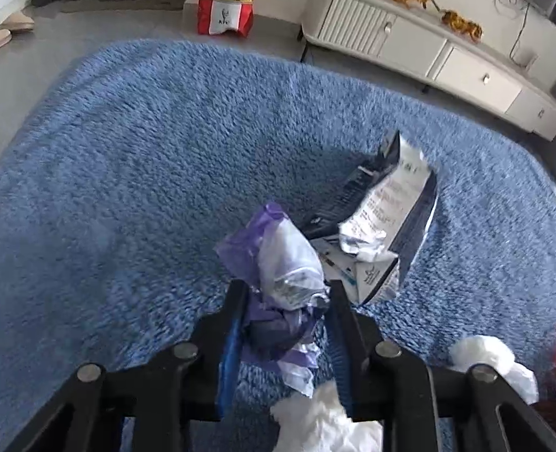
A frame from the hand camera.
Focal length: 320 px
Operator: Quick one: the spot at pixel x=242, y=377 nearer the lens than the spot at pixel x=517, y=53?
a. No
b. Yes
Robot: b
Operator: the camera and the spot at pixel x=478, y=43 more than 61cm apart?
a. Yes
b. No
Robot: a
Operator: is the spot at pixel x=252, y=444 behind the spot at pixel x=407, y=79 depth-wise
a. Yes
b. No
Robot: b
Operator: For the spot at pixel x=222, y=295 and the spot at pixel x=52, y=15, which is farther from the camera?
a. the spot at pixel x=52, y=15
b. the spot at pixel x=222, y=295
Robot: a
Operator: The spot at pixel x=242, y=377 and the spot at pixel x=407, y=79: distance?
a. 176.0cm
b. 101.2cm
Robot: a
